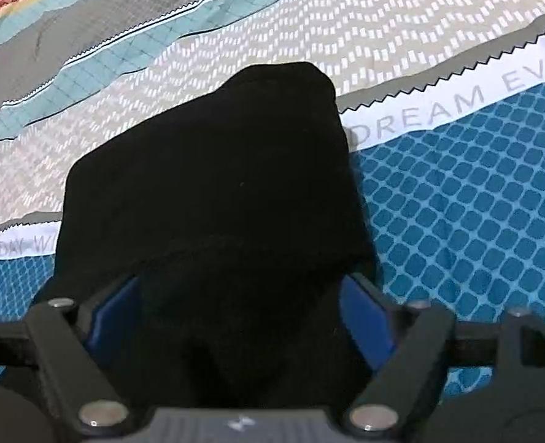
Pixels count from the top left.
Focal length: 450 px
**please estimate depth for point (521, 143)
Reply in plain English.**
Point (521, 143) sits about 8.4 inches away.

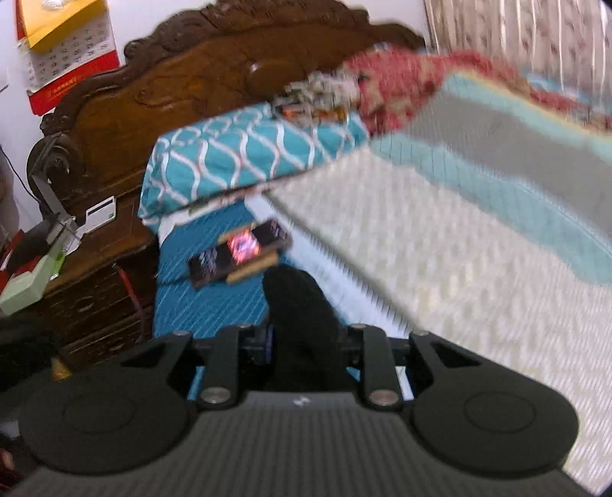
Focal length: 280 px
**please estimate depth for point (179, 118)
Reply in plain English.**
Point (179, 118) sits about 32.3 inches away.

